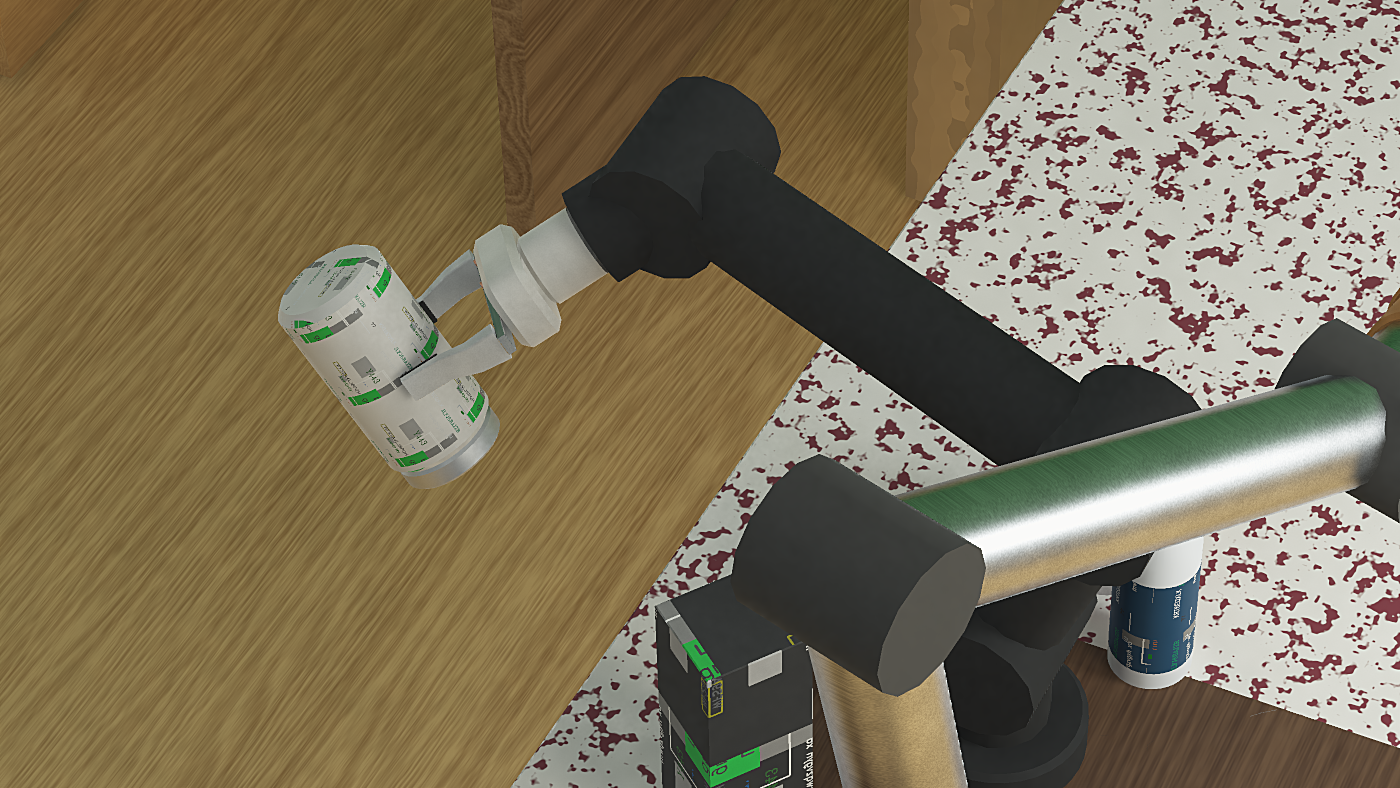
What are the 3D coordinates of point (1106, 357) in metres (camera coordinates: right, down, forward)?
(0.275, -0.025, 3.004)

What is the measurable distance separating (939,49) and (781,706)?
1.38 m

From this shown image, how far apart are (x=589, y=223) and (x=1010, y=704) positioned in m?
0.40

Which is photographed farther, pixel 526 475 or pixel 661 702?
pixel 526 475

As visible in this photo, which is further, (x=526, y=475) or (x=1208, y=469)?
(x=526, y=475)

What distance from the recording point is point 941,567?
6.597 feet

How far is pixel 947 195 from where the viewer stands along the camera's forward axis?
311.1 centimetres

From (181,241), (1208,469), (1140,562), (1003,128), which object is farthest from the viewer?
(181,241)

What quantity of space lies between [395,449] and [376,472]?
1054mm

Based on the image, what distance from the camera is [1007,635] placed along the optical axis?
264.7cm

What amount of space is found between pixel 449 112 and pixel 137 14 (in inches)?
13.20

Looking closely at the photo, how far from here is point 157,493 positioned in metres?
3.84

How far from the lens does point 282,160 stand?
4.11 meters

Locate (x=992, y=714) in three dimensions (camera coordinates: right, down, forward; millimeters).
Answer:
(177, 193, 2684)

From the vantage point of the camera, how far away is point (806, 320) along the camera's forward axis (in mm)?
2678

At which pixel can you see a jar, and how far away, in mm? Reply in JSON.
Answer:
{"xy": [371, 357], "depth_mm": 2759}

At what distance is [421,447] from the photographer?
2793 mm

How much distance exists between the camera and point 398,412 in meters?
2.78
